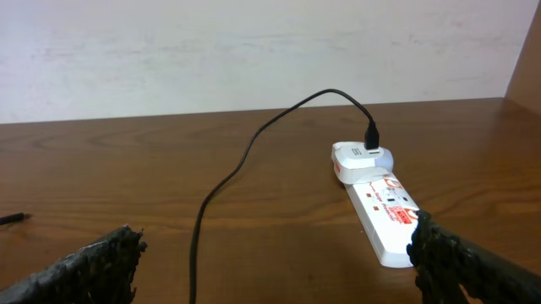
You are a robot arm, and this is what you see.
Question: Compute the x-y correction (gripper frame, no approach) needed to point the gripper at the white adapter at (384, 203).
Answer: 13.1 centimeters right, 11.3 centimeters down

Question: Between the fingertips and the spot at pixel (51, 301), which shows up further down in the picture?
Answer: the spot at pixel (51, 301)

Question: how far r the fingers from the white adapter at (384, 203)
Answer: 25.5 centimeters

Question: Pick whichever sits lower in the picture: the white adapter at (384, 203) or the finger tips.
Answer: the finger tips

